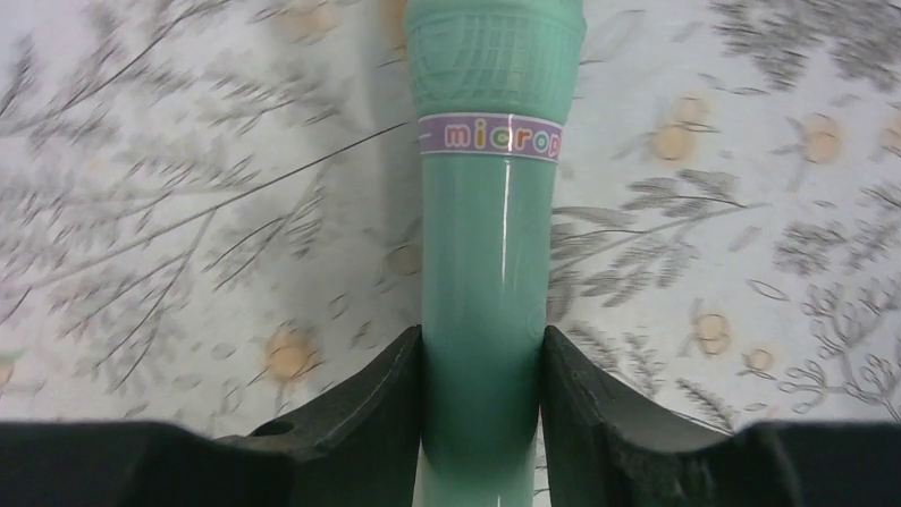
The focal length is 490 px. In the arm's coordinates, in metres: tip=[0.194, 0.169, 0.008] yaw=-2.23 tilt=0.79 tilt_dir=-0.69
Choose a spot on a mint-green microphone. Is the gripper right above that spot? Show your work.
Mint-green microphone: at (491, 48)
Going straight down, the gripper lands at: (482, 338)
Offset right in the picture: about 0.003 m
Offset up in the picture: about 0.073 m
Picture right, in the arm's axes = (cos(yaw), sin(yaw)) = (cos(-2.23), sin(-2.23)) = (-0.612, -0.790)
Picture up, in the arm's axes = (-sin(yaw), cos(yaw)) = (0.790, -0.612)
Move = offset right * picture right + offset up * picture up = 0.003 * (-0.612, -0.790) + 0.073 * (0.790, -0.612) = (0.056, -0.047) m
Target = tip + move = (0.194, 0.169) + (0.056, -0.047) = (0.250, 0.122) m
Distance to move = sqrt(0.056^2 + (-0.047)^2) = 0.073 m
Lined up (within 0.02 m)? 0.073 >= 0.02, so no
